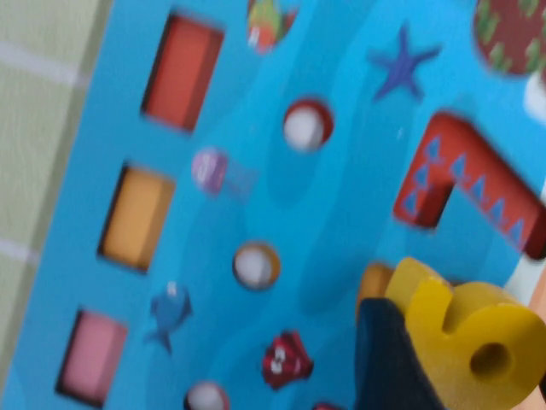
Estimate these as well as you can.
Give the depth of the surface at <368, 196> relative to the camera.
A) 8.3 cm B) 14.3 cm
B

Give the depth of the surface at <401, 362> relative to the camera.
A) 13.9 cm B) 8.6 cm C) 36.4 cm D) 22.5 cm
B

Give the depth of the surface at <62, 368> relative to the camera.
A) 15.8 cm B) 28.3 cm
A

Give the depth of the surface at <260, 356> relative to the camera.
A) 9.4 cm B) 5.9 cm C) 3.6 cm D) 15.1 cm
D

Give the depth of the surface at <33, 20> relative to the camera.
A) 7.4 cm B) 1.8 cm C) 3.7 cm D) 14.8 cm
D

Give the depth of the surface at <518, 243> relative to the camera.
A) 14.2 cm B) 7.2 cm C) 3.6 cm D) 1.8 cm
A

